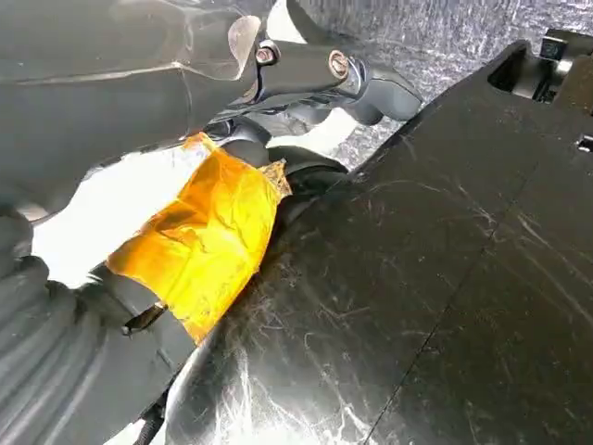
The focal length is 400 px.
I need to know which of the point at x=334, y=406 and the point at x=450, y=133 is farther from the camera.
The point at x=450, y=133.
What's the camera's distance to the point at x=332, y=407?
6.2 cm.
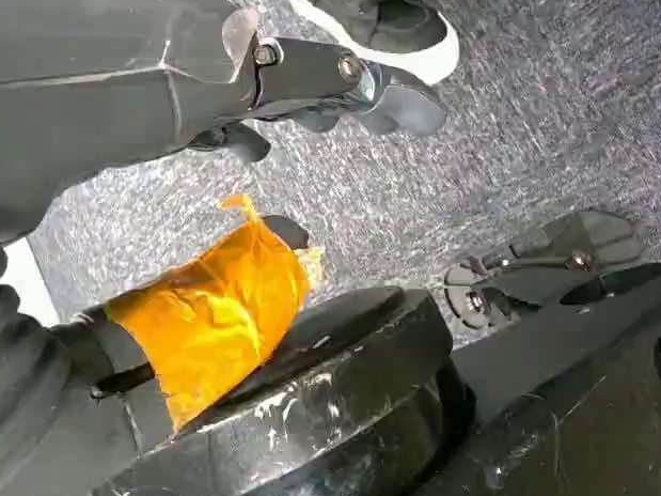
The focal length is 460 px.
I need to know which of the point at x=638, y=356 and the point at x=468, y=175 is farther from the camera.
The point at x=468, y=175.
What's the camera's distance to the point at x=333, y=359?
7.4 cm.
